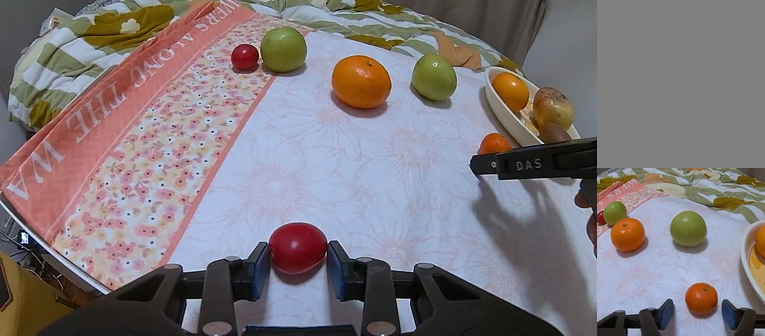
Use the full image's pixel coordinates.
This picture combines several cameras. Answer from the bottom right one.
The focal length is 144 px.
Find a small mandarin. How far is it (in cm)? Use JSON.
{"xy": [701, 301], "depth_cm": 14.6}
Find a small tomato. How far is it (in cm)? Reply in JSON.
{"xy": [600, 217], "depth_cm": 25.6}
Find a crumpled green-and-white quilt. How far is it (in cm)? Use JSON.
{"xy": [714, 185], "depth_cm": 74.1}
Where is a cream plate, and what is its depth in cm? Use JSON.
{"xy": [749, 273], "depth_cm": 15.8}
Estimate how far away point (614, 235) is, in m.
0.19
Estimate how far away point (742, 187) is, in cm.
80.2
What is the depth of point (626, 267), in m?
0.20
